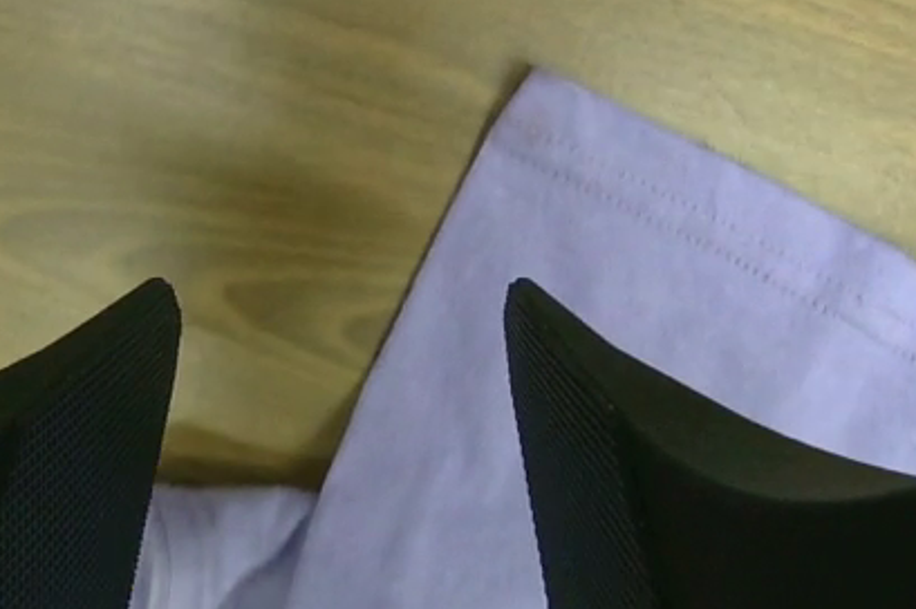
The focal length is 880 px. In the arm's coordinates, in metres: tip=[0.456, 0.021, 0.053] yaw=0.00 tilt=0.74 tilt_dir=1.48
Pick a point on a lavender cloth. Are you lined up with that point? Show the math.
Lavender cloth: pixel (379, 598)
Going straight down, the gripper lands at: (333, 240)
Gap right in the image ≈ 0.009 m
Gap up in the image ≈ -0.087 m
Image right, in the arm's axes = (cos(yaw), sin(yaw)) = (cos(0.00), sin(0.00)) = (1.000, 0.000)
Image up, in the arm's axes = (-sin(yaw), cos(yaw)) = (0.000, 1.000)
Move = gap right × image right + gap up × image up = 0.009 × (1.000, 0.000) + (-0.087) × (0.000, 1.000) = (0.009, -0.087) m
Target = tip + move = (0.456, 0.021) + (0.009, -0.087) = (0.465, -0.066) m
Distance to move = √(0.009² + (-0.087)²) = 0.087 m
Lined up (within 0.02 m)? 0.087 ≥ 0.02, so no
